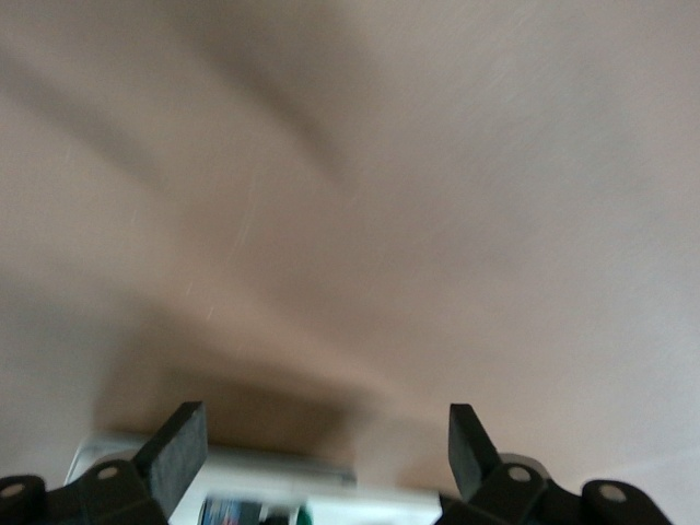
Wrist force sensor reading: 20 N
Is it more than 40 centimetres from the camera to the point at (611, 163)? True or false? false
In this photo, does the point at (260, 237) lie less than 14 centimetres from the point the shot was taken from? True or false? false
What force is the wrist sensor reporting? The wrist sensor is reporting a force of 20 N.
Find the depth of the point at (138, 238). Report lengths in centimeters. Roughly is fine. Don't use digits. twenty-four centimetres
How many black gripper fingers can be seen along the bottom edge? Two
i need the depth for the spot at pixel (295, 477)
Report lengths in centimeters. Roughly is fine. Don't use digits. forty-five centimetres
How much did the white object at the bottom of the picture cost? Can't tell from the photo
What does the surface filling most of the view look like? A plain, pale beige-grey surface with soft shadows
